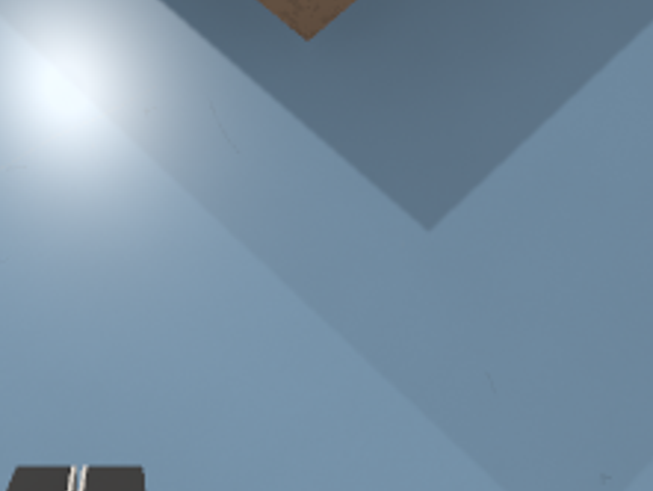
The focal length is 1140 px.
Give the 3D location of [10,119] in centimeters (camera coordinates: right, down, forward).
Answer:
(-6.1, -2.4, 21.5)

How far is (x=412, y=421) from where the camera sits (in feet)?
0.640

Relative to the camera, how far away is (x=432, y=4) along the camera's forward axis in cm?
22.8

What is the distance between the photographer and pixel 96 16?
0.225 metres

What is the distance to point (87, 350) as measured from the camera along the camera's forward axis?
19.8cm

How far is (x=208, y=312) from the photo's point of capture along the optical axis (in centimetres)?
20.1

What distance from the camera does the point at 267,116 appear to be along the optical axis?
0.217 m

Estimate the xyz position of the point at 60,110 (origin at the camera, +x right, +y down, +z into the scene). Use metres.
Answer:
(-0.051, -0.026, 0.216)

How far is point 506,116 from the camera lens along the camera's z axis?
0.219 m

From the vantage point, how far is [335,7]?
22.2 centimetres

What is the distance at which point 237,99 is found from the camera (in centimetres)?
21.8
